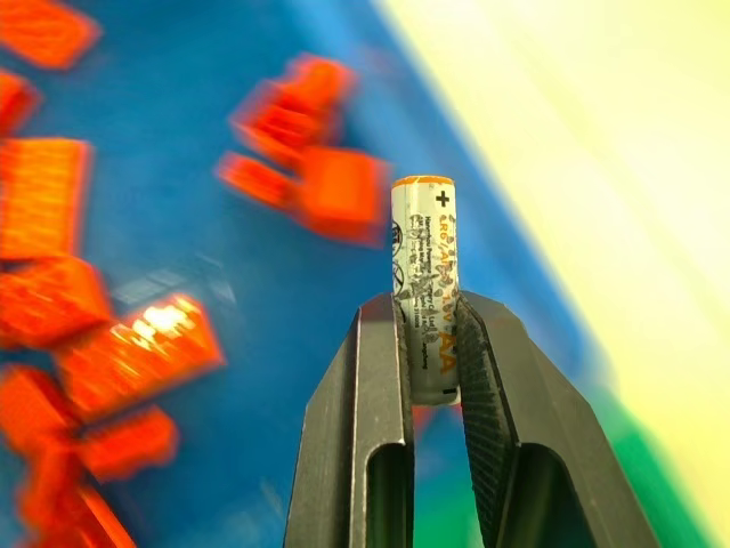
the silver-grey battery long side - 4.7 centimetres
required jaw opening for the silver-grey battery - 1.3 centimetres
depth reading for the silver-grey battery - 9.2 centimetres
